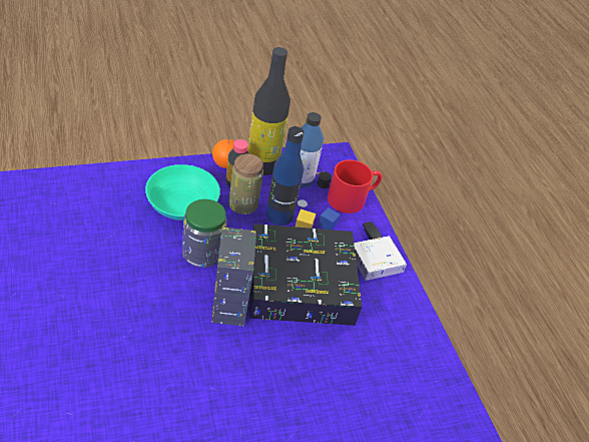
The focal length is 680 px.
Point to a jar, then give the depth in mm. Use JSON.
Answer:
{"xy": [202, 233], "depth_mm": 1260}

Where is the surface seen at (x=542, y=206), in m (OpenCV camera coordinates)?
(0.961, -0.055, 2.718)

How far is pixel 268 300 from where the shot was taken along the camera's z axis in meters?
1.229

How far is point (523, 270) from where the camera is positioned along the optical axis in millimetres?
2469

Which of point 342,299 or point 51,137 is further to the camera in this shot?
point 51,137

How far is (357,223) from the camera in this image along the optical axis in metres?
1.483

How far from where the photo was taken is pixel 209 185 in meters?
1.454

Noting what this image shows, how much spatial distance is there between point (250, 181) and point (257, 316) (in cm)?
27.9

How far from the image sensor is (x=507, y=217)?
2644 millimetres

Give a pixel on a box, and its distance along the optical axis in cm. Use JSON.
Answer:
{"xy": [379, 258], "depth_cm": 138.5}

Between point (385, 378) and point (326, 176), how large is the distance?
0.494 m

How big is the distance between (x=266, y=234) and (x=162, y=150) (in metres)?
1.389

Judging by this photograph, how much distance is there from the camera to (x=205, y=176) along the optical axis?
1.459m

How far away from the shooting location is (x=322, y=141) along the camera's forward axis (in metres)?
1.456

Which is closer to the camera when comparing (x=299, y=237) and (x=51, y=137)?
(x=299, y=237)

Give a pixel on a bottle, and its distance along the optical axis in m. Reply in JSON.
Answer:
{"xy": [286, 180], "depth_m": 1.351}

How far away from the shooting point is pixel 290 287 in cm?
125.7

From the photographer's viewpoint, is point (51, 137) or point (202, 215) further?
point (51, 137)

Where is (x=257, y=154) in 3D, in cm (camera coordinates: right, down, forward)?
(-8.0, -14.6, 150.1)

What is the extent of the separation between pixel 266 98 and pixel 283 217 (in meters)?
0.249
